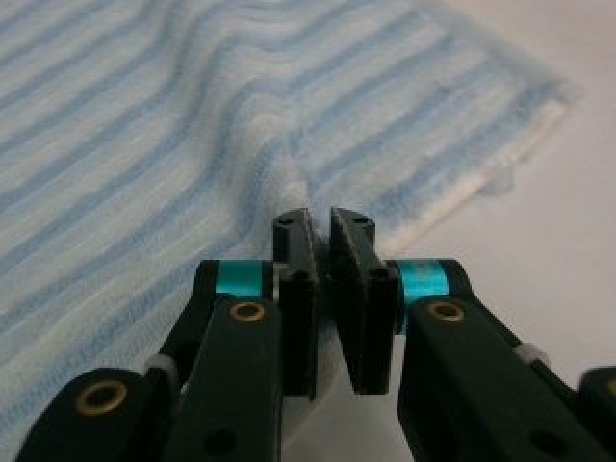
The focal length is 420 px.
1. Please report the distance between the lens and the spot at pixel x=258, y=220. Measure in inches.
Depth: 3.9in.
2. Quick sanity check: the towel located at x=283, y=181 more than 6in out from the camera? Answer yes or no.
No.
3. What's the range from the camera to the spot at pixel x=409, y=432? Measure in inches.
About 2.8in.
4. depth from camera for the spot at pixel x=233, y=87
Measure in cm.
Its depth is about 13.0cm.
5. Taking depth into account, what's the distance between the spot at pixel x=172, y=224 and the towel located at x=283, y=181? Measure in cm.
Roughly 2.9cm.
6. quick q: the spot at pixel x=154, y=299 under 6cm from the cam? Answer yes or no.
No.
